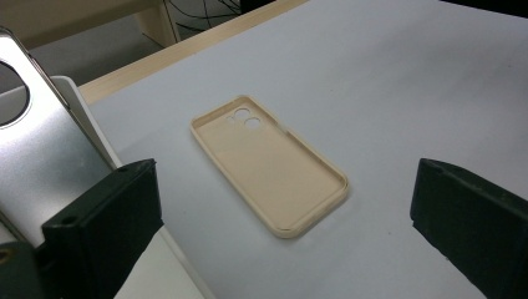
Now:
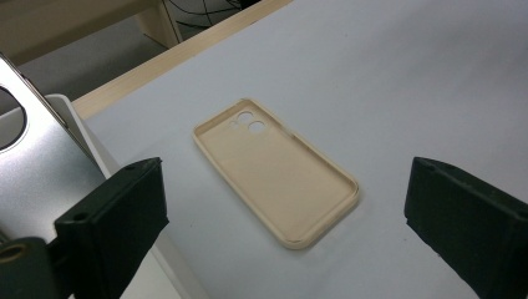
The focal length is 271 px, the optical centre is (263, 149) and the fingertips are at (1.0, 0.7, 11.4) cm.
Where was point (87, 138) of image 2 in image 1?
[92, 119]
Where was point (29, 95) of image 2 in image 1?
[34, 74]
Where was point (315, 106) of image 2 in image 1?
[310, 106]
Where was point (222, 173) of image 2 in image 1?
[217, 164]
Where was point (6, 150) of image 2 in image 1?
[7, 126]
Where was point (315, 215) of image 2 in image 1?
[305, 207]
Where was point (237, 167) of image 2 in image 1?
[232, 159]
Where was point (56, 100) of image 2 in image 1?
[61, 81]
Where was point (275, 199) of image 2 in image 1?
[268, 191]
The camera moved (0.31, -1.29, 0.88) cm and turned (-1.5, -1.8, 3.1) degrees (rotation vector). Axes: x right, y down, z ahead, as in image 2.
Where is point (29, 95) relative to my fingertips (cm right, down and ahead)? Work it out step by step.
Same point in image 1: (34, 74)
Lens distortion: small
Corrected for the turn = (34, 74) rotated by (1.5, 1.8, -3.1) degrees = (43, 80)
Shift in y = 80 - 95 = -15 px
Pixels from centre = 80 - 149 = -69 px
Depth = (focal length * move down - pixels from centre * move ahead) / shift = (271 * (-1.29) - (-69) * 0.88) / (-15) = (-349.59 - (-60.72)) / (-15) = -288.87 / (-15) = 19.3 cm
Right of the camera ≈ -16.9 cm
Down from the camera ≈ -3.9 cm
From the fingertips = (right, down, depth) - fingertips = (-16.9, -3.9, 19.3) - (1.0, 0.7, 11.4) = (-17.9, -4.6, 7.9) cm
Between the fingers? no
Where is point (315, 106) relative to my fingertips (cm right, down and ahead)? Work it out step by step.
Same point in image 1: (310, 106)
Lens distortion: small
Corrected for the turn = (310, 106) rotated by (1.5, 1.8, -3.1) degrees = (316, 96)
Shift in y = 96 - 106 = -10 px
Pixels from centre = 96 - 149 = -53 px
Depth = (focal length * move down - pixels from centre * move ahead) / shift = (271 * (-1.29) - (-53) * 0.88) / (-10) = (-349.59 - (-46.64)) / (-10) = -302.95 / (-10) = 30.3 cm
Right of the camera = (x - centre x) * depth / focal length = (315 - 263) * 30.3 / 271 = 5.8 cm
Down from the camera = (y - centre y) * depth / focal length = (106 - 149) * 30.3 / 271 = -4.8 cm
From the fingertips = (right, down, depth) - fingertips = (5.8, -4.8, 30.3) - (1.0, 0.7, 11.4) = (4.8, -5.5, 18.9) cm
Between the fingers? no
